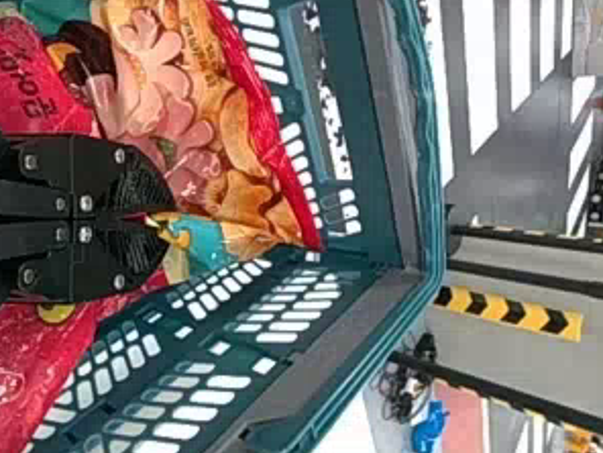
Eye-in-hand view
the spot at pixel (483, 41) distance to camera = 2.76 metres.
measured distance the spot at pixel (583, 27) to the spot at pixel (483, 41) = 3.39 metres.
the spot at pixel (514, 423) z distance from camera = 5.03 metres.
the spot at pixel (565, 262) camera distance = 2.50 metres.
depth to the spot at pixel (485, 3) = 2.69 metres.
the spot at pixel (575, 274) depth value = 2.37 metres.
